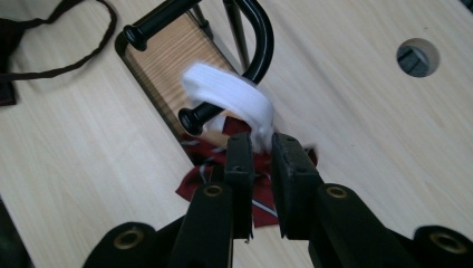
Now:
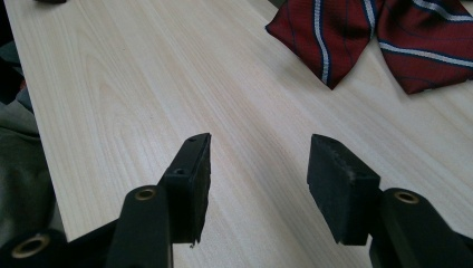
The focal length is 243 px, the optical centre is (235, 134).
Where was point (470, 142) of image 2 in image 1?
[277, 253]
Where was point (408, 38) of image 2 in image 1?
[260, 189]
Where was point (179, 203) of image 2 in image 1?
on the gripper
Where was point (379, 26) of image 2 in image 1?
hidden
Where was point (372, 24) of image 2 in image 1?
hidden
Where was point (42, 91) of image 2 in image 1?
[11, 191]
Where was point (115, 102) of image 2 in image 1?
[76, 209]
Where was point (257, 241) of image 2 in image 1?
out of view
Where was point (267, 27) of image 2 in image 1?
[174, 191]
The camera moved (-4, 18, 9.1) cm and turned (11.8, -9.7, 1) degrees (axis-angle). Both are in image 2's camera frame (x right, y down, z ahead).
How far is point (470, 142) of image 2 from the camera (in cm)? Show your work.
Same point in image 1: (277, 253)
Lens distortion: small
Corrected for the turn = (277, 253) rotated by (-11.8, 9.7, -1) degrees = (334, 330)
Parallax in y = 330 - 142 = 188 px
Pixels from centre = 330 - 134 = 196 px
Depth = (focal length * move down - pixels from centre * move ahead) / parallax = (243 * 18 - 196 * 9.1) / 188 = (4374 - 1783.6) / 188 = 2590.4 / 188 = 13.8 cm
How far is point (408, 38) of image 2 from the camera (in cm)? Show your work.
Same point in image 1: (260, 189)
Lens distortion: small
Corrected for the turn = (260, 189) rotated by (-11.8, 9.7, -1) degrees = (308, 247)
Parallax in y = 247 - 38 = 209 px
Pixels from centre = 247 - 134 = 113 px
Depth = (focal length * move down - pixels from centre * move ahead) / parallax = (243 * 18 - 113 * 9.1) / 209 = (4374 - 1028.3) / 209 = 3345.7 / 209 = 16.0 cm
